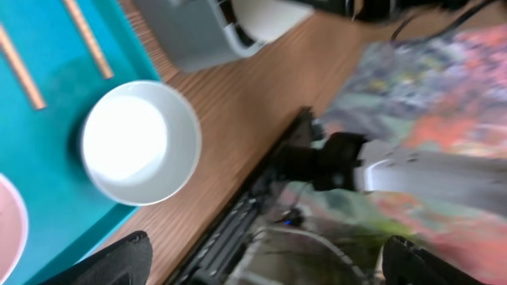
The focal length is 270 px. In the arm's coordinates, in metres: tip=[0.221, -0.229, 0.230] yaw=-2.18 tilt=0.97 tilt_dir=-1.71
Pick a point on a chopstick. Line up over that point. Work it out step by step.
Chopstick: at (23, 68)
Spot straight below the gripper: (54, 172)
Offset right in the image ≈ -0.018 m
Offset up in the image ≈ 0.086 m
Image right, in the arm's axes = (cos(yaw), sin(yaw)) = (cos(-2.18), sin(-2.18)) = (-0.572, -0.820)
Image up, in the arm's axes = (-sin(yaw), cos(yaw)) = (0.820, -0.572)
Move = offset right · image right + offset up · image up = -0.018 · (-0.572, -0.820) + 0.086 · (0.820, -0.572) = (0.081, -0.034) m
Goal = tip + move = (0.221, -0.229) + (0.081, -0.034) = (0.302, -0.263) m
Length of the move = √(0.081² + (-0.034)²) = 0.088 m
Lined up before the move (within 0.02 m)? 0.088 ≥ 0.02, so no
